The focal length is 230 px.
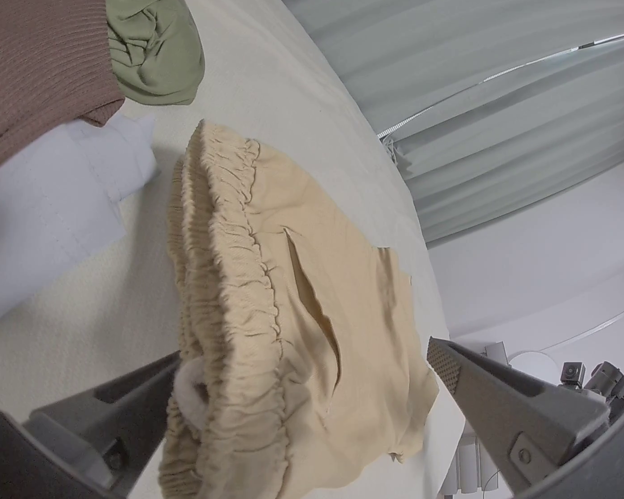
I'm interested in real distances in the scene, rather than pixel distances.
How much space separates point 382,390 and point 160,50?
12.84 inches

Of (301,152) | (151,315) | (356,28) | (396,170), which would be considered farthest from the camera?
(396,170)

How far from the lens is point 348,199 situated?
360 millimetres

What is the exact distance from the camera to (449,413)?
1.754ft

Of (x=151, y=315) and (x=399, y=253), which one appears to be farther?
(x=399, y=253)

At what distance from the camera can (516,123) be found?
0.97 metres

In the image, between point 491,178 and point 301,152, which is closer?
point 301,152

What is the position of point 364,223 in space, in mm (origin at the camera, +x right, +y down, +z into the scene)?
(88, -42, 383)

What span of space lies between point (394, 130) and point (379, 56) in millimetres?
439

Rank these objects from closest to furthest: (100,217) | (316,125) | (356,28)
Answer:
(100,217) → (316,125) → (356,28)

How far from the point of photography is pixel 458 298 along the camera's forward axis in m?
1.88

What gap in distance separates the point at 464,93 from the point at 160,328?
1.47m

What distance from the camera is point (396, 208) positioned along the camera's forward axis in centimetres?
75.7

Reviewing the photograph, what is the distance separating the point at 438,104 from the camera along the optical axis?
3.290ft

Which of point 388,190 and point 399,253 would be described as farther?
point 388,190

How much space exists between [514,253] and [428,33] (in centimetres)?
186.4

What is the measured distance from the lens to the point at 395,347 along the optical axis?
270 millimetres

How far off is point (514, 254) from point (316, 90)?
2169mm

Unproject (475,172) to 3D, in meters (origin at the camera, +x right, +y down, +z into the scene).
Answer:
(1.153, -0.526, 1.372)

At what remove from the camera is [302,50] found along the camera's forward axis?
0.50 meters

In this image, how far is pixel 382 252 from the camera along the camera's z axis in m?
0.32

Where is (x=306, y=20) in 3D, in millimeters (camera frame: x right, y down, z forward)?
(-26, -954, 704)

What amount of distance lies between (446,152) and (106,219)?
160.7 cm
